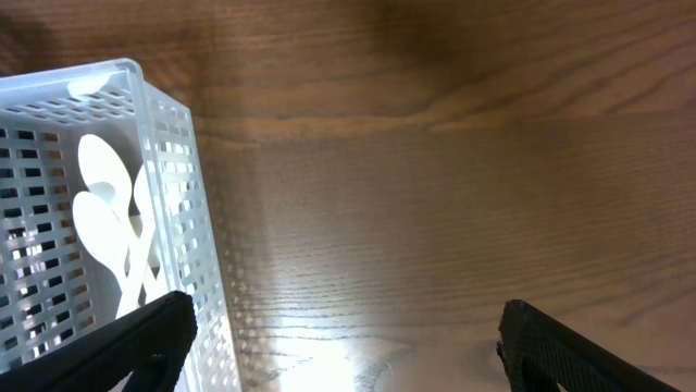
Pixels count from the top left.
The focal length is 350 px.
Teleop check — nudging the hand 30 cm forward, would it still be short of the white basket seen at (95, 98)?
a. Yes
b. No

b

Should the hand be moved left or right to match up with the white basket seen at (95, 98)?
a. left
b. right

a

